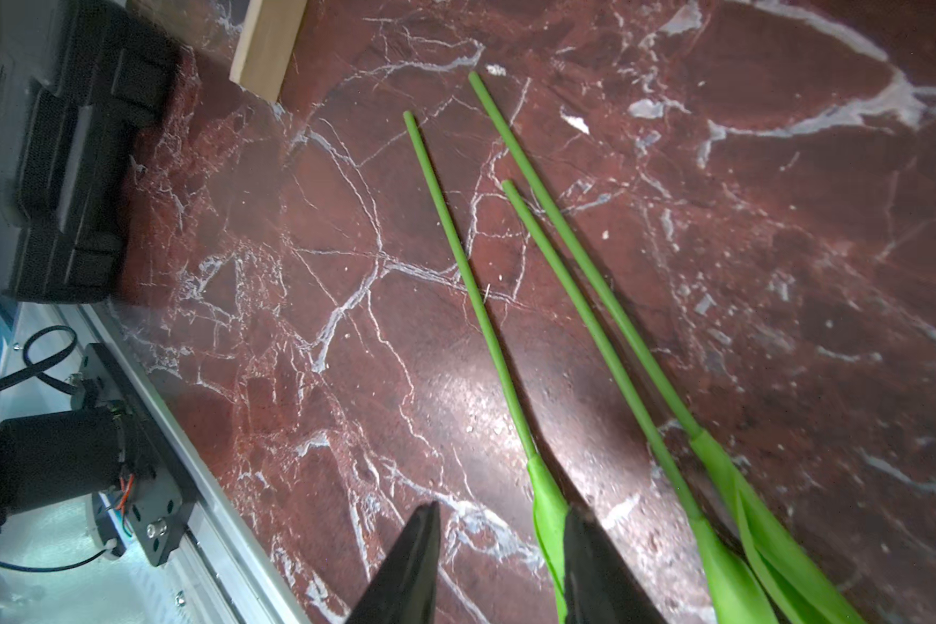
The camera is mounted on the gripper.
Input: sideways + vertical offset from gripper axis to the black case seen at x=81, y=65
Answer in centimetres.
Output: Left by 30.0 cm, up by 12.3 cm
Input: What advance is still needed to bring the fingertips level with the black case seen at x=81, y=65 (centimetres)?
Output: 24.1 cm
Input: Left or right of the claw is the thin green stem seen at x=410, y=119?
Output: Left
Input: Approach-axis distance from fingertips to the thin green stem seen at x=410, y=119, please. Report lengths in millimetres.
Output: 149 mm
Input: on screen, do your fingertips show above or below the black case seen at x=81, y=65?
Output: Below
